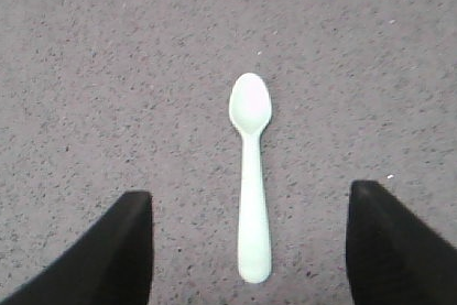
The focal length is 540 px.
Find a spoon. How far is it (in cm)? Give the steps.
Location: (252, 174)
Opposite edges: (249, 73), (249, 282)
Size in the image = 282 - 73 = 209 px
Actual size ≈ 15.8 cm
Depth = focal length * actual size / size in the image = 540 * 15.8 / 209 = 40.8 cm
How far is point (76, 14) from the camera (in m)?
0.486
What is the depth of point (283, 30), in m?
0.467
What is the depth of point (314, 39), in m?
0.460
